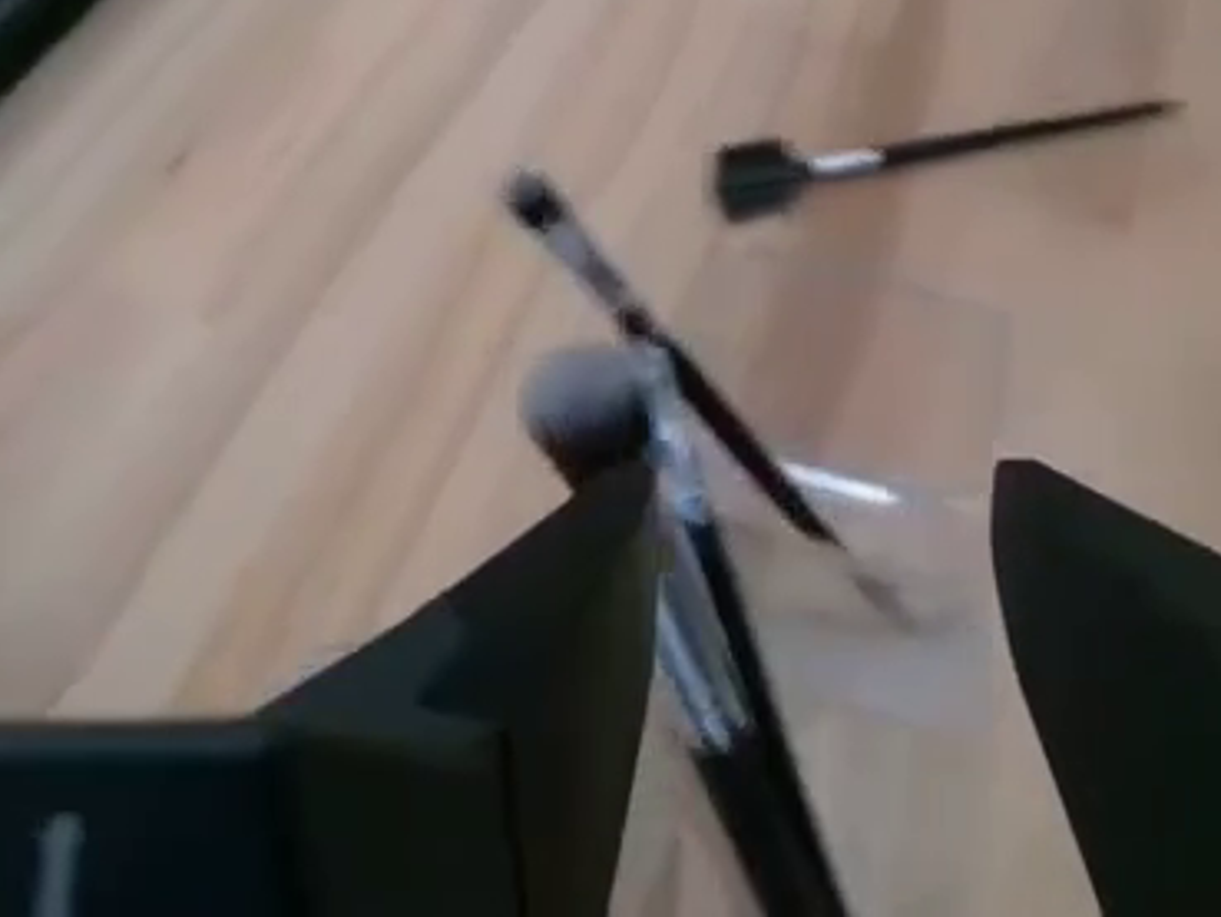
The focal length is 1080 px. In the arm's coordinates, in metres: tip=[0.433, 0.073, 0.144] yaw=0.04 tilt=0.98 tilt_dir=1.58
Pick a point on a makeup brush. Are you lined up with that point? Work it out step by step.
Makeup brush: pixel (762, 170)
Where the gripper would land if lowered straight down: (777, 750)
Gap right in the image ≈ 0.003 m
Gap up in the image ≈ 0.177 m
Image right, in the arm's axes = (cos(yaw), sin(yaw)) = (cos(0.04), sin(0.04)) = (0.999, 0.040)
Image up, in the arm's axes = (-sin(yaw), cos(yaw)) = (-0.040, 0.999)
Move = gap right * image right + gap up * image up = 0.003 * (0.999, 0.040) + 0.177 * (-0.040, 0.999) = (-0.004, 0.177) m
Goal = tip + move = (0.433, 0.073) + (-0.004, 0.177) = (0.429, 0.250) m
Distance to move = sqrt((-0.004)^2 + 0.177^2) = 0.177 m
Lined up (within 0.02 m)? 0.177 >= 0.02, so no
